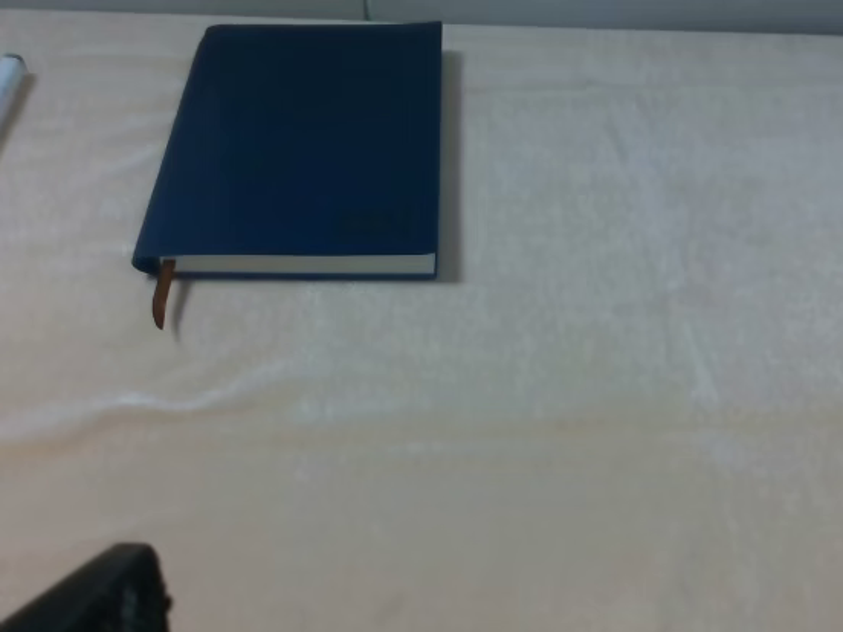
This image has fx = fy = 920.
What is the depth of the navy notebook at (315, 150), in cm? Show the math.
Actual size: about 15.4 cm
Endpoints: (167, 150), (439, 150)
Apparent size = 439 - 167 = 272 px
Distance from the camera = focal length * actual size / apparent size = 920 * 15.4 / 272 = 52.1 cm
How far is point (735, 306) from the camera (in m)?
0.488
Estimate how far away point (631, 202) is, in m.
0.537
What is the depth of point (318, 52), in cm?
58.7
